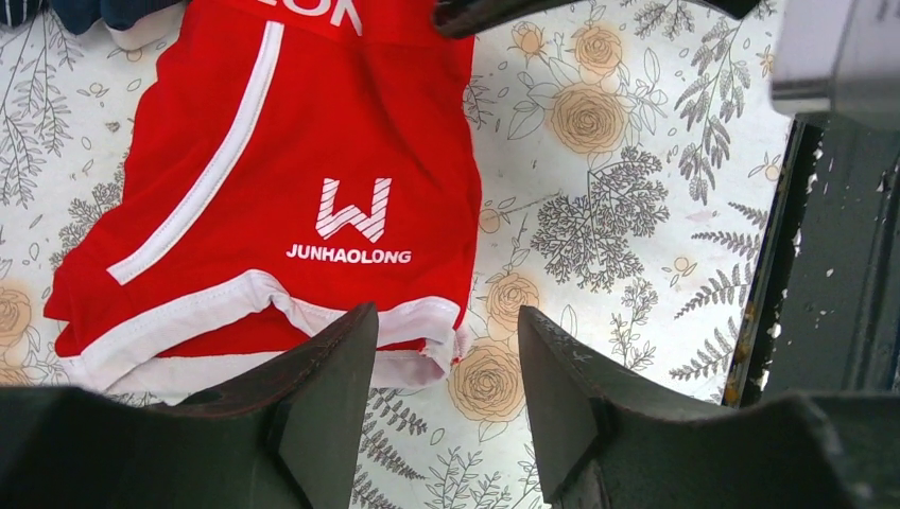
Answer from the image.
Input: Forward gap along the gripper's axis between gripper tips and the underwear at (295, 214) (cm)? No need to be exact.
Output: Approximately 8 centimetres.
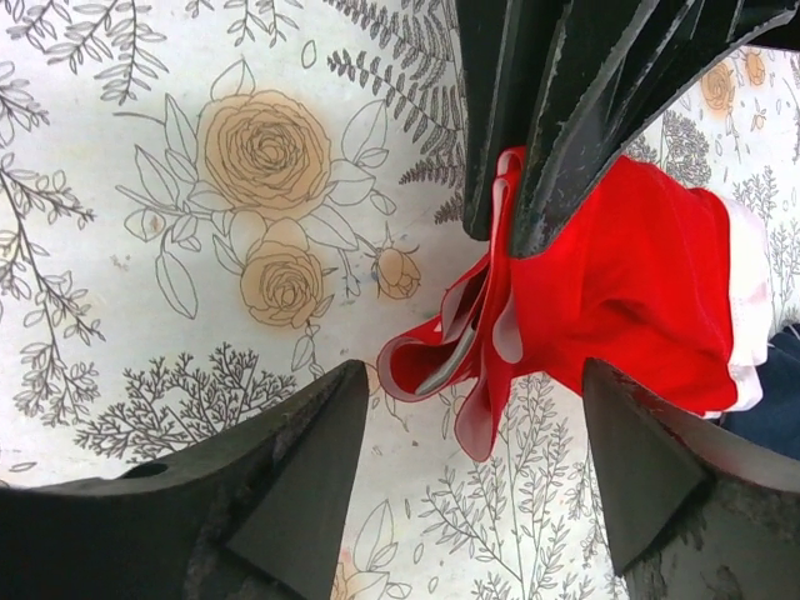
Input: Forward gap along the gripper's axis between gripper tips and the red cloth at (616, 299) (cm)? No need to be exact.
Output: Approximately 3 centimetres.
